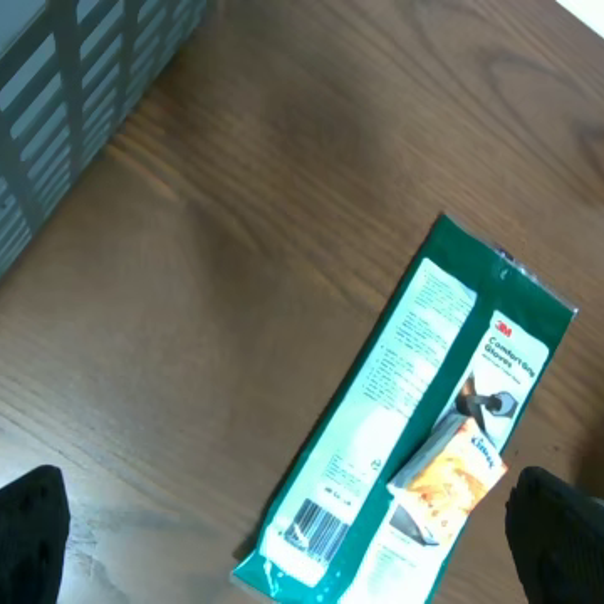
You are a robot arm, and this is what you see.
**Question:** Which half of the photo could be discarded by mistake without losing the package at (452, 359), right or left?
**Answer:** Left

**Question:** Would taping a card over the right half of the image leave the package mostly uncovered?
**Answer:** No

